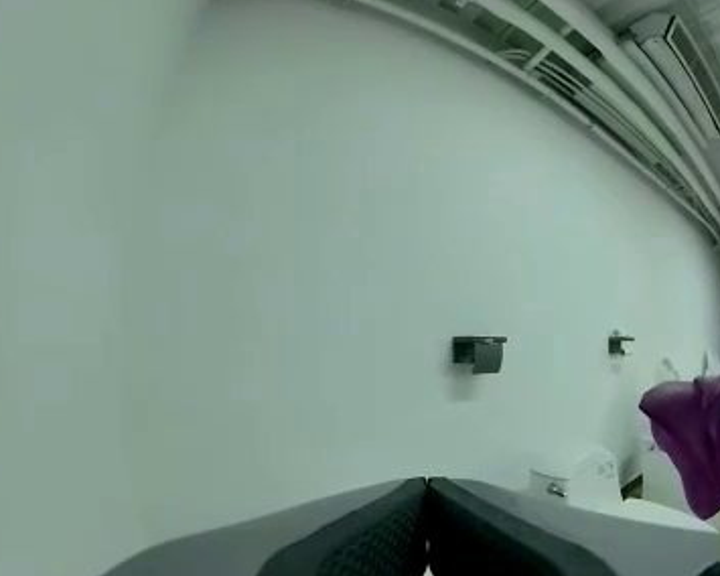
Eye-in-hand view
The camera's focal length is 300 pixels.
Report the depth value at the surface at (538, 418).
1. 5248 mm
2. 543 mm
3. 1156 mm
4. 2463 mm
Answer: 3
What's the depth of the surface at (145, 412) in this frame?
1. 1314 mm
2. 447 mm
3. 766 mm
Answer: 3
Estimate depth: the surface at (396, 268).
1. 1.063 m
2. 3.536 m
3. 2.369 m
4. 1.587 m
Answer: 1
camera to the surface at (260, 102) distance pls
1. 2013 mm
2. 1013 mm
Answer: 2
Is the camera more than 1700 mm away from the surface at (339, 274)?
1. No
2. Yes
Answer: 1
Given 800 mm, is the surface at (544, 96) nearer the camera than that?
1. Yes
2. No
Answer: 2
